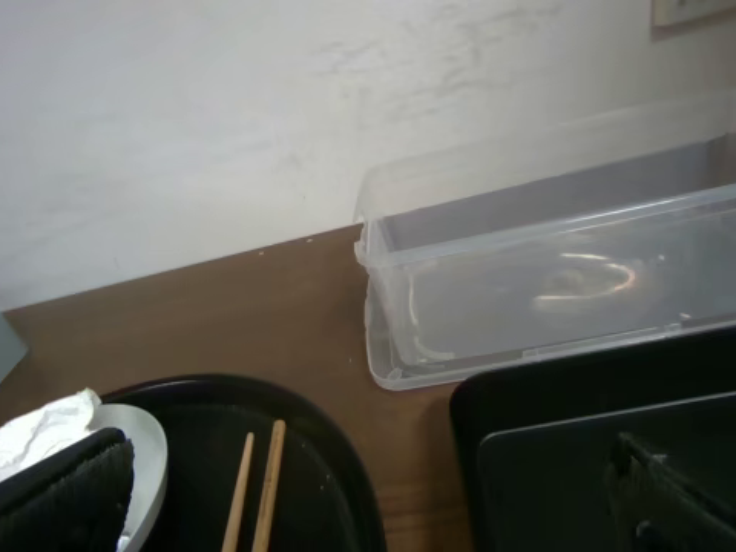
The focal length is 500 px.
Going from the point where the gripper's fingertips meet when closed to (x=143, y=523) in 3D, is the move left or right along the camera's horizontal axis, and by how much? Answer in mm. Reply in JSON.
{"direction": "left", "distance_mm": 125}

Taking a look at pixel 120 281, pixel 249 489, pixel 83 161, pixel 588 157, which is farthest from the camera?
pixel 120 281

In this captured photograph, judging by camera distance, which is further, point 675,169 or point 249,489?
point 675,169

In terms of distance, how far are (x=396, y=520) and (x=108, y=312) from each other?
0.47 metres

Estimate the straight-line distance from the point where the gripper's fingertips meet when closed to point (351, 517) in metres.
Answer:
0.20

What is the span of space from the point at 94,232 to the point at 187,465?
0.41 meters

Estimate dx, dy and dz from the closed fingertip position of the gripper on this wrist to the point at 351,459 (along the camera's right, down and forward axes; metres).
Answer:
(-0.008, 0.071, 0.191)

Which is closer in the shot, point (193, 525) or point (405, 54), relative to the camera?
point (193, 525)

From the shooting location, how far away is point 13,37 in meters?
0.51

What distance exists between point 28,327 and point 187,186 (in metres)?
0.27

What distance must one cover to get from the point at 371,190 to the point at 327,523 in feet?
0.86

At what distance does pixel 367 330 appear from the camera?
41.4 cm

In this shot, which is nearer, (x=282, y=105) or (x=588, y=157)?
(x=588, y=157)

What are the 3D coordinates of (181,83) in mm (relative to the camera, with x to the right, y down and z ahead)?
(-204, -211, 541)

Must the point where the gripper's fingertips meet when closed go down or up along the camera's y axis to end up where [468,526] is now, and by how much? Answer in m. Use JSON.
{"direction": "down", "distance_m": 0.094}

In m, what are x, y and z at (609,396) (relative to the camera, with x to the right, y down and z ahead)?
(0.138, 0.069, 0.284)

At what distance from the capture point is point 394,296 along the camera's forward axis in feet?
1.06

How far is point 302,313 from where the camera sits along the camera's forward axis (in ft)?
1.56

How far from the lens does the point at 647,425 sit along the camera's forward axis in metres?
0.28

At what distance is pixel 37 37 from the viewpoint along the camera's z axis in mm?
514

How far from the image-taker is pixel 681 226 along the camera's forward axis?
0.29m

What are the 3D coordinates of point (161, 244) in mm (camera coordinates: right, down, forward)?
(-264, -40, 634)

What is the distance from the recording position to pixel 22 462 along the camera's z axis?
0.30 meters

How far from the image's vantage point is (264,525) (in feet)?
0.91

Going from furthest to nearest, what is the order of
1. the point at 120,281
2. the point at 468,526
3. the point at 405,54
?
the point at 120,281
the point at 405,54
the point at 468,526

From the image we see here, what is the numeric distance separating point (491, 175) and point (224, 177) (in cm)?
31.7

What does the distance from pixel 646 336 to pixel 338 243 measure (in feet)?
1.17
